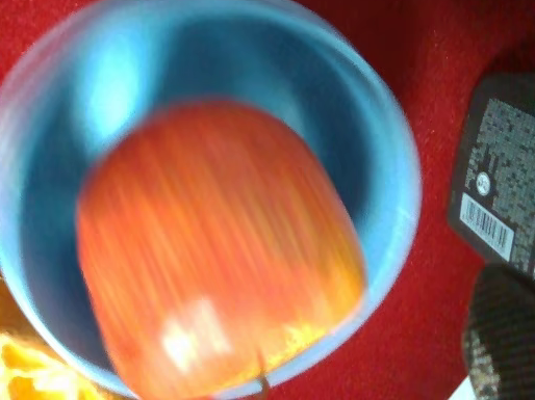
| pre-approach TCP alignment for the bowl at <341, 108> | 1.4 inches right, 0.6 inches up |
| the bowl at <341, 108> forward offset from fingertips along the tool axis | 2.9 inches |
